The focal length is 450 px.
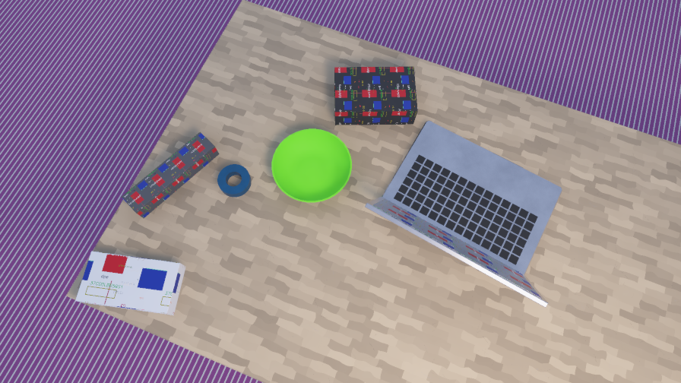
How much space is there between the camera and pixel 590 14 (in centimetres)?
202.3

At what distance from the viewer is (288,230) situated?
0.893 m

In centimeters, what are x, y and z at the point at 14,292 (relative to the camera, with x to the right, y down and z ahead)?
(-113.8, 35.1, 158.5)

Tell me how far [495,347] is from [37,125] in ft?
6.113

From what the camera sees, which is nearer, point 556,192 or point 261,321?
point 261,321

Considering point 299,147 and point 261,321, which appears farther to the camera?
point 299,147

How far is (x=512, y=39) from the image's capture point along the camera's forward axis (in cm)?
197.4

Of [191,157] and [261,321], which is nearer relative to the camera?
[261,321]

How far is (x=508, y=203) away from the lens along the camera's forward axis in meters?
0.904

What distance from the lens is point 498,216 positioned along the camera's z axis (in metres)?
0.894

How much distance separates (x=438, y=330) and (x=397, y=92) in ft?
1.555

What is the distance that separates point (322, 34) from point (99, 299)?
2.364ft

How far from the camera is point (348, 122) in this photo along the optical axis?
96.4 centimetres

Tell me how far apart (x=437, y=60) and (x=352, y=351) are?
4.765ft

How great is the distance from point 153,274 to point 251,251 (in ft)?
0.589

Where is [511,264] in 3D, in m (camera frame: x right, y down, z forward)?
(0.324, 0.138, 0.863)

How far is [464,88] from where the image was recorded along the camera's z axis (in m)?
1.009

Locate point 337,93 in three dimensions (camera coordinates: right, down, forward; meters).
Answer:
(-0.007, -0.201, 0.934)

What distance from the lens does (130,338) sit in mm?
1536

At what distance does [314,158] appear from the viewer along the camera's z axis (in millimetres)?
943

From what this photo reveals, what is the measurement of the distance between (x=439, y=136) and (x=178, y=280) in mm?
591
